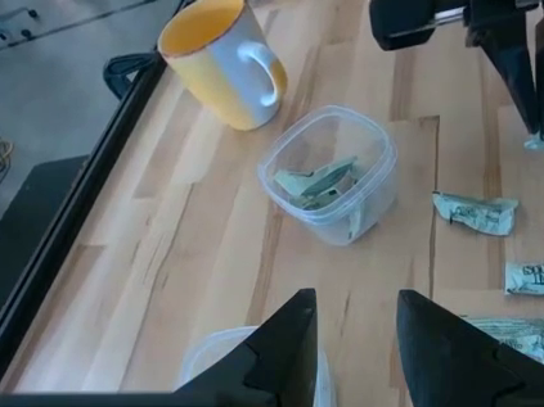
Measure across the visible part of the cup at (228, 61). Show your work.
True span ≈ 8.0 cm
Edge pixels: (191, 91), (263, 35)
Span in the image = √((263 - 191)² + (91 - 35)²) = 91 px
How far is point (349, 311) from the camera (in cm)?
27.7
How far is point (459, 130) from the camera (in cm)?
32.4
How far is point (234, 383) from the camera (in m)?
0.06
